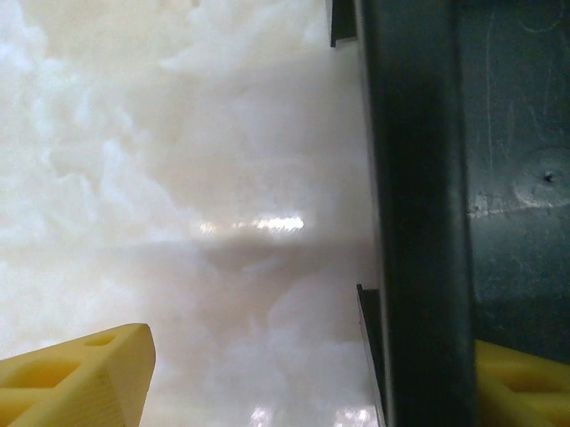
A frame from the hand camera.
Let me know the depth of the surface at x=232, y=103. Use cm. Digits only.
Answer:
11.9
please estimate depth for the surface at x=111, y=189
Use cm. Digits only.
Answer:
12.9
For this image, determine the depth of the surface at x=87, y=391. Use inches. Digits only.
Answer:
2.5
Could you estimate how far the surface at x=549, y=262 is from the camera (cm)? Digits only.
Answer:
10.3
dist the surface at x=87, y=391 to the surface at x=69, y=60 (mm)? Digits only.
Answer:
117
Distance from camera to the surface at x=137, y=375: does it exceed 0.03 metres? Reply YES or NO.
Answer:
YES.
